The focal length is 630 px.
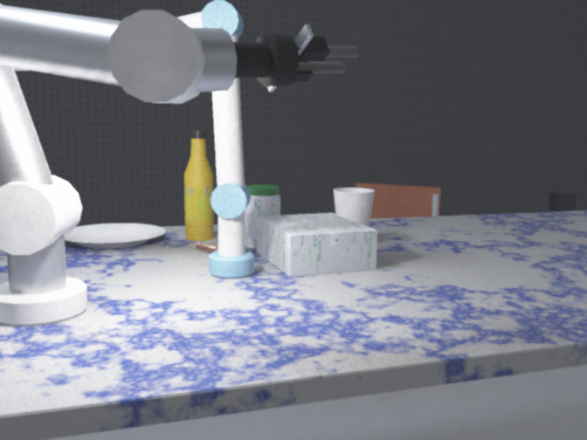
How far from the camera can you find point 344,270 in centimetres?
109.7

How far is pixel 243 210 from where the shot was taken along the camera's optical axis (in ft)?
3.388

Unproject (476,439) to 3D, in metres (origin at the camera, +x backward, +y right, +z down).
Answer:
(-2.324, 0.684, 0.822)

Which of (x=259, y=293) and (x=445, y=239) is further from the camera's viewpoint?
(x=445, y=239)

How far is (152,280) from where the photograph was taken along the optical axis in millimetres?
1037

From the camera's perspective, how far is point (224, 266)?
3.425ft

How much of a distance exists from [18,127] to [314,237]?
480 mm

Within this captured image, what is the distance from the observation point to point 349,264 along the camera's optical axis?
1099mm

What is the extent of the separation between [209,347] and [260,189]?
534 millimetres

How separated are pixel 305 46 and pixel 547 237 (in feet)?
3.057

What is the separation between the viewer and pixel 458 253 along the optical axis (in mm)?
1253

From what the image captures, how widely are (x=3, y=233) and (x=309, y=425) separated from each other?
185.6 centimetres

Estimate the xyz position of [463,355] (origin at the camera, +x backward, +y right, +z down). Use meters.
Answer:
(-0.722, 0.197, 0.158)

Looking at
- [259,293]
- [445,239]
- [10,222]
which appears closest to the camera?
[10,222]

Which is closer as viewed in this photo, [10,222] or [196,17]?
[10,222]

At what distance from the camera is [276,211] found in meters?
1.256

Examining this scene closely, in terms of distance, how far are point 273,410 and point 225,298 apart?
68.70 inches

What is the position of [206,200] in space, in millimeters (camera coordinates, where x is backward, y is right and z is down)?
(-1342, -182, -41)

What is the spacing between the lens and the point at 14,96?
0.814m

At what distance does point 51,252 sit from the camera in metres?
0.840

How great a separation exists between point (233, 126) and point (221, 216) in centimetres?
15.0

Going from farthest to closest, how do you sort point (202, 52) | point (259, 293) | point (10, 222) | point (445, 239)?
point (445, 239) > point (259, 293) > point (10, 222) > point (202, 52)
